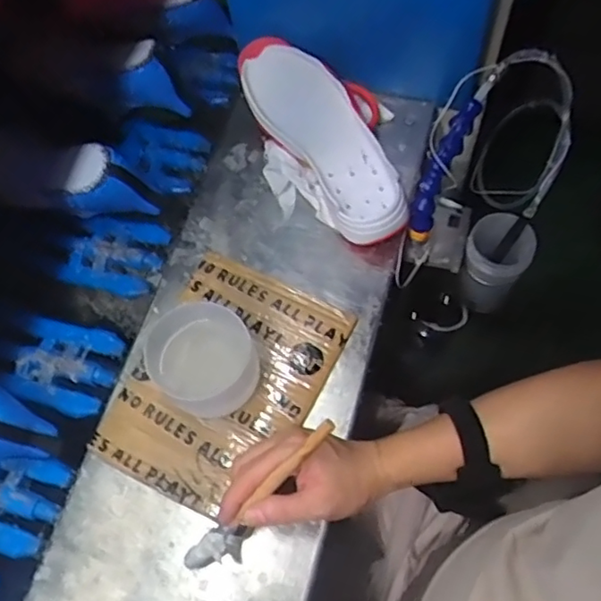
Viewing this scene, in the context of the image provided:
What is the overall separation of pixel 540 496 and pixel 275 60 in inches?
21.87

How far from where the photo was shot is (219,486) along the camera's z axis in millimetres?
544

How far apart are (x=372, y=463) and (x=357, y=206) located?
28.2 centimetres

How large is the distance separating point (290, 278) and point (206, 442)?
0.191 meters

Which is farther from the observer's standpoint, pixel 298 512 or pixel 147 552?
pixel 147 552

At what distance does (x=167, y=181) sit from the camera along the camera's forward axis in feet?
2.565

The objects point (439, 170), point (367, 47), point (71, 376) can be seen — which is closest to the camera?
point (439, 170)

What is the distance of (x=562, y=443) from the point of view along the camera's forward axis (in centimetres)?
48.8

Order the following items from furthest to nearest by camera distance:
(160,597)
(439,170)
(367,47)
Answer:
(367,47)
(439,170)
(160,597)

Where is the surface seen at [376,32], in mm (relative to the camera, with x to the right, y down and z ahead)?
(96, -336, 755)

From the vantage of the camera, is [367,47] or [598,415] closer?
[598,415]

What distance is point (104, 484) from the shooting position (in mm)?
568

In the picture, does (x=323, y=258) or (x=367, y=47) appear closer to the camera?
(x=323, y=258)

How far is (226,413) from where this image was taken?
573 mm

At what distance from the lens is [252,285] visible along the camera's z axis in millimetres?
630

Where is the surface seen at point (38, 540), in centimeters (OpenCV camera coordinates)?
(-25.9, 23.7, 59.3)

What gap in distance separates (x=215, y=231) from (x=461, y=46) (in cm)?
50.3

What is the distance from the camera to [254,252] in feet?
2.180

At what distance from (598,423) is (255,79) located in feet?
1.708

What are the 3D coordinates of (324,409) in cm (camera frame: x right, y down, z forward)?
(2.3, 10.4, 57.3)

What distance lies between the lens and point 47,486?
2.030 feet

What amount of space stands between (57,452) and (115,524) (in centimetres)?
10.3

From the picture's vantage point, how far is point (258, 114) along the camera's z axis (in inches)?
27.92
